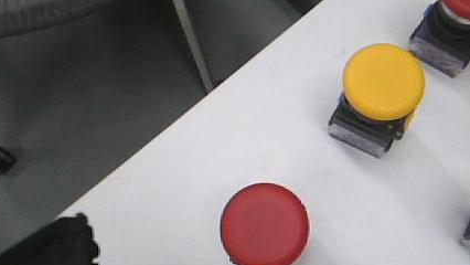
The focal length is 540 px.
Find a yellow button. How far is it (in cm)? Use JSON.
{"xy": [383, 76], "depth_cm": 24.9}
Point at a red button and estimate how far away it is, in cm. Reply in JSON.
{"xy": [265, 218], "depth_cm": 23.1}
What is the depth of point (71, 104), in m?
1.109
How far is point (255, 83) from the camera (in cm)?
33.0
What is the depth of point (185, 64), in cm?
113.6
